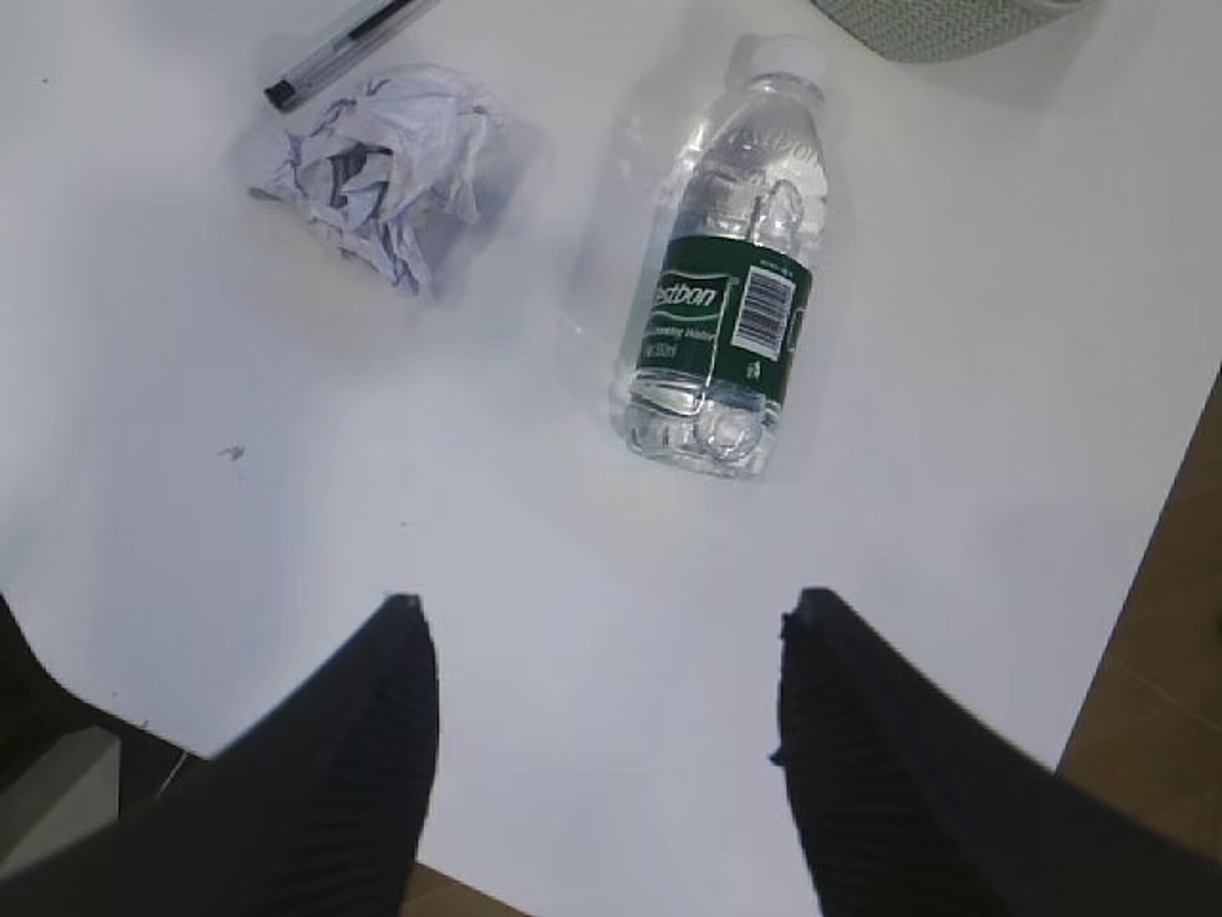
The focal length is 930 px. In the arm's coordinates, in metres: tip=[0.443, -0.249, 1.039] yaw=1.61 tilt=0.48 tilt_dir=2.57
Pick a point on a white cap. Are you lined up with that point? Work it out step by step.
White cap: at (795, 56)
Where the gripper would land: (404, 467)
Error right in the picture ≈ 0.153 m
Error up in the picture ≈ 0.162 m
Picture right, in the arm's axes = (cos(yaw), sin(yaw)) = (cos(1.61), sin(1.61)) = (-0.039, 0.999)
Picture up, in the arm's axes = (-sin(yaw), cos(yaw)) = (-0.999, -0.039)
Move = error right * picture right + error up * picture up = 0.153 * (-0.039, 0.999) + 0.162 * (-0.999, -0.039) = (-0.168, 0.147) m
Target = tip + move = (0.443, -0.249) + (-0.168, 0.147) = (0.275, -0.102) m
Length of the move = sqrt((-0.168)^2 + 0.147^2) = 0.223 m
Lined up (within 0.02 m)? 0.223 >= 0.02, so no
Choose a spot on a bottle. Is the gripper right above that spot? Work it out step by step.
Bottle: at (707, 390)
Where the gripper would land: (404, 467)
Error right in the picture ≈ 0.103 m
Error up in the picture ≈ 0.029 m
Picture right, in the arm's axes = (cos(yaw), sin(yaw)) = (cos(1.61), sin(1.61)) = (-0.039, 0.999)
Picture up, in the arm's axes = (-sin(yaw), cos(yaw)) = (-0.999, -0.039)
Move = error right * picture right + error up * picture up = 0.103 * (-0.039, 0.999) + 0.029 * (-0.999, -0.039) = (-0.033, 0.102) m
Target = tip + move = (0.443, -0.249) + (-0.033, 0.102) = (0.410, -0.147) m
Length of the move = sqrt((-0.033)^2 + 0.102^2) = 0.107 m
Lined up (within 0.02 m)? 0.107 >= 0.02, so no
